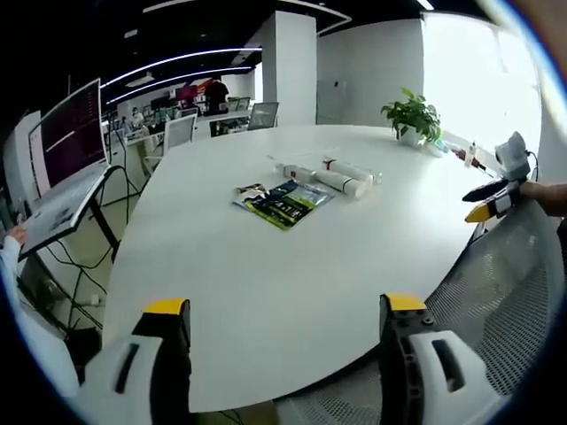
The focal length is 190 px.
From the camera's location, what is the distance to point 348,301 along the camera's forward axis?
0.20m

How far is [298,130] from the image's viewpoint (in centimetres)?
103.4

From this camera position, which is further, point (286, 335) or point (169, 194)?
point (169, 194)

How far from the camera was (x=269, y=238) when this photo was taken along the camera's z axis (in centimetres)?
29.8

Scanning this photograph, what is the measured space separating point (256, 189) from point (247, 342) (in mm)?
322

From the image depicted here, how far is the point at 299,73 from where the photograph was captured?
241.5 cm

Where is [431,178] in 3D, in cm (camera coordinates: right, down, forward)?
(51.8, -12.2, 51.3)

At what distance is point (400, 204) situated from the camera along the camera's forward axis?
0.38 meters

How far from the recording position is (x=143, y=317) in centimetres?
6.4

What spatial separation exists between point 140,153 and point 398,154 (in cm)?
288.4

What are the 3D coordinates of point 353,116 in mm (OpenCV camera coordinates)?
(1210, -1738, 2910)

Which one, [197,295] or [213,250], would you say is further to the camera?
[213,250]

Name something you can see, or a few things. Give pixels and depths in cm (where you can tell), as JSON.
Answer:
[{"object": "small tube", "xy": [293, 170], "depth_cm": 46.3}, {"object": "round white table", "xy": [266, 292], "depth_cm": 21.8}, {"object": "stand", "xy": [69, 202]}, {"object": "potted plant", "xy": [412, 114], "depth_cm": 76.7}, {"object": "mesh chair", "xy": [508, 292]}]

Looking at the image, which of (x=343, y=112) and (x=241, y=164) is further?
(x=343, y=112)

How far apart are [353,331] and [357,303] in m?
0.04

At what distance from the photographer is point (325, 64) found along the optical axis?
297.1 cm

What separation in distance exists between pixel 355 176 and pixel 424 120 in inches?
31.79

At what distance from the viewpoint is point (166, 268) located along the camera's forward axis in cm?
23.9
